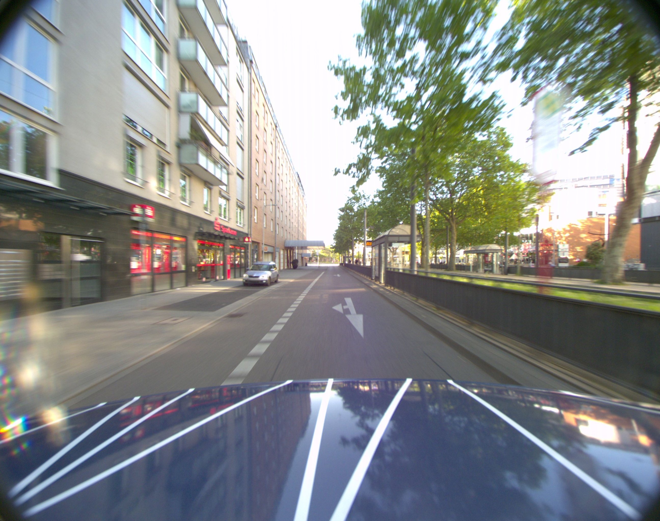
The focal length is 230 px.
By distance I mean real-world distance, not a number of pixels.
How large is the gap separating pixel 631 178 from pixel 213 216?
23268 mm

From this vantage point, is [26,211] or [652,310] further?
[652,310]

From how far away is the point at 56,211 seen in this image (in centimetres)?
700

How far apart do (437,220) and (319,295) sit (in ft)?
132

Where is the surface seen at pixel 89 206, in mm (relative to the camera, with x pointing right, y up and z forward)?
(-7304, 1692, 6998)

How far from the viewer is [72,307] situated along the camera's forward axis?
7533 millimetres

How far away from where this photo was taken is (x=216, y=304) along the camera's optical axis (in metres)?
9.19

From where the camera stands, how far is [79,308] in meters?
7.65

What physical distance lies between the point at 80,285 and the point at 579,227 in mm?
82044

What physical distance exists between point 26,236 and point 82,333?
3.52 meters

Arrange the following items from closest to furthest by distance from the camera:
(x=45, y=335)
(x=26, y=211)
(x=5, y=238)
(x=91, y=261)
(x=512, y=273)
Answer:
(x=45, y=335) → (x=5, y=238) → (x=26, y=211) → (x=91, y=261) → (x=512, y=273)

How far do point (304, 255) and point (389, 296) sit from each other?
6248 cm

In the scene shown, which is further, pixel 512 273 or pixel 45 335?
pixel 512 273

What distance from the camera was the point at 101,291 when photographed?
840 centimetres

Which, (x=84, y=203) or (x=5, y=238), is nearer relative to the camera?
(x=5, y=238)

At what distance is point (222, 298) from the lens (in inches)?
413

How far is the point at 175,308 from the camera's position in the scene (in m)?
8.30

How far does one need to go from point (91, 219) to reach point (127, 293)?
121 inches

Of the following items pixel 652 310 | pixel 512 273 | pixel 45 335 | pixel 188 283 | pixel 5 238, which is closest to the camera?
pixel 45 335

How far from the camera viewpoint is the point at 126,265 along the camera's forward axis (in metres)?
9.43

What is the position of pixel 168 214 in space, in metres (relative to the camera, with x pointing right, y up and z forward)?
(-8.31, 2.50, 11.82)

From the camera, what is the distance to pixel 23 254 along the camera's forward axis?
6225 mm

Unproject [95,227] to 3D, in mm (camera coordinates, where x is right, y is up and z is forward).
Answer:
(-8290, 1262, 8132)
